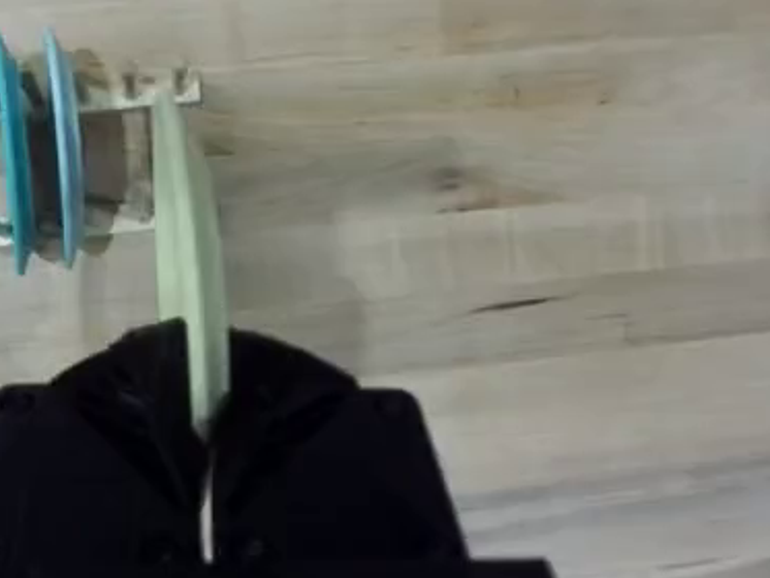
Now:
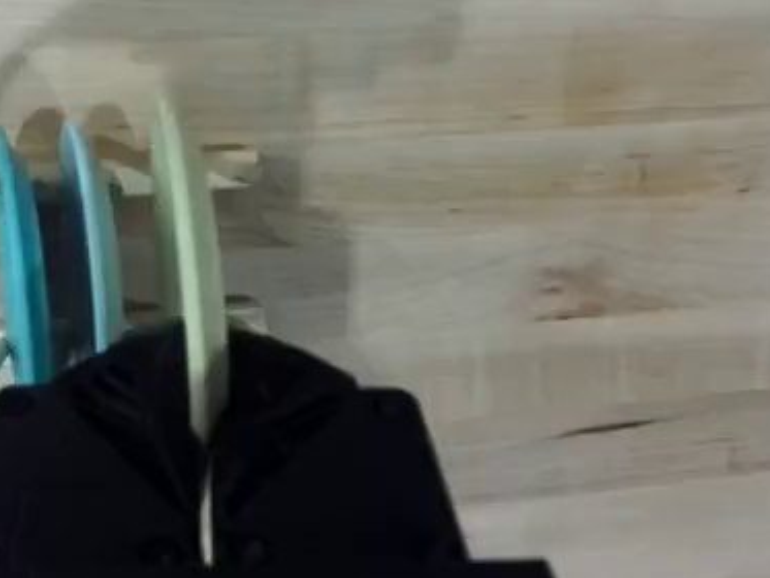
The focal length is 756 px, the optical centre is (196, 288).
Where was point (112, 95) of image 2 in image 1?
[87, 42]
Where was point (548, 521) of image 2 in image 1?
[468, 388]
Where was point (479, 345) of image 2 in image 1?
[393, 234]
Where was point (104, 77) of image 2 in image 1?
[81, 27]
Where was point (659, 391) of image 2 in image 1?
[553, 272]
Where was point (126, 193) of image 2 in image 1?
[98, 109]
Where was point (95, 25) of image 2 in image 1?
out of view
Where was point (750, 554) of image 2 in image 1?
[657, 420]
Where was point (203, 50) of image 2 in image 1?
[155, 5]
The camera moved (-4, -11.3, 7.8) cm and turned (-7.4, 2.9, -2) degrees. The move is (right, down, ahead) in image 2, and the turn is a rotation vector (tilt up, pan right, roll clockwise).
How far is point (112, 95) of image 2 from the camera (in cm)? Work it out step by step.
Same point in image 1: (87, 42)
Lens distortion: small
With the camera's turn undone = (87, 42) rotated by (7.4, -2.9, 2) degrees = (52, -79)
Disparity in y = -79 - 95 = -174 px
Pixels from centre = -79 - 288 = -367 px
Depth = (focal length · move down - pixels from centre · move ahead) / disparity = (756 · (-11.3) - (-367) · 7.8) / (-174) = (-8542.8 - (-2862.6)) / (-174) = -5680.2 / (-174) = 32.6 cm
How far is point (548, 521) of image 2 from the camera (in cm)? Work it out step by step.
Same point in image 1: (468, 388)
Lens distortion: small
With the camera's turn undone = (468, 388) rotated by (7.4, -2.9, 2) degrees = (421, 297)
Disparity in y = 297 - 521 = -224 px
Pixels from centre = 297 - 288 = 9 px
Depth = (focal length · move down - pixels from centre · move ahead) / disparity = (756 · (-11.3) - 9 · 7.8) / (-224) = (-8542.8 - 70.2) / (-224) = -8613 / (-224) = 38.5 cm
